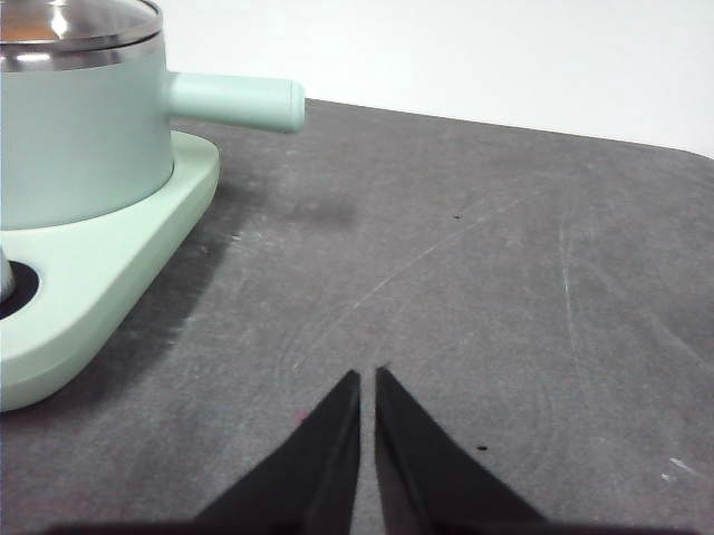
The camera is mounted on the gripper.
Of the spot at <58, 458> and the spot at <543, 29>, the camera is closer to the spot at <58, 458>.
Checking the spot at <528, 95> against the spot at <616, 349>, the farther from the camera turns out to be the spot at <528, 95>.
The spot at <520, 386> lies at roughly 29.0 cm from the camera.
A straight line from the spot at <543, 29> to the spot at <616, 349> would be 46.7 cm long.
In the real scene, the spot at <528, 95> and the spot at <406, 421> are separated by 67.1 cm, point to point.
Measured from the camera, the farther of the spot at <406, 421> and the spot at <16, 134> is the spot at <16, 134>.
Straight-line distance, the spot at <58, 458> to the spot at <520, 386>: 23.4 cm.
